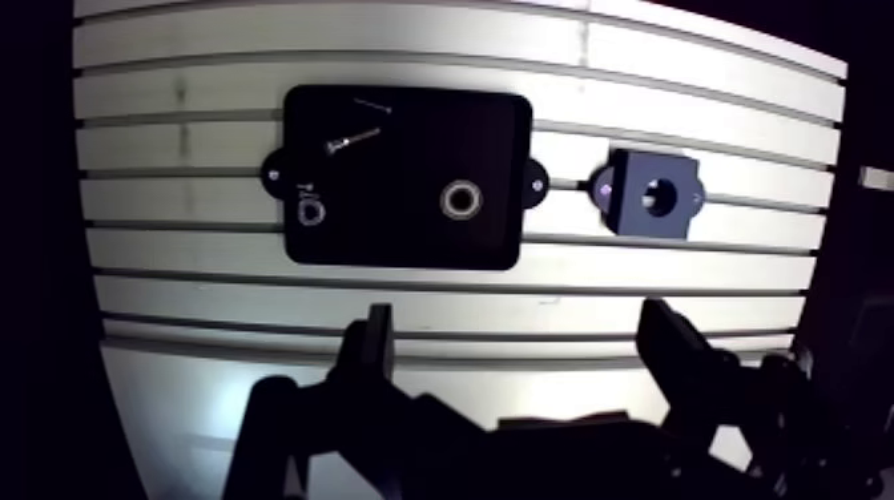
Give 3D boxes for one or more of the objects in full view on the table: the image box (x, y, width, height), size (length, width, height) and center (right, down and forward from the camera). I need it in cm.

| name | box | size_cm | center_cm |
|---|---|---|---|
| black block with hole | [588, 149, 117, 90] | [10.8, 7.4, 2.6] | [18.0, -5.2, 43.3] |

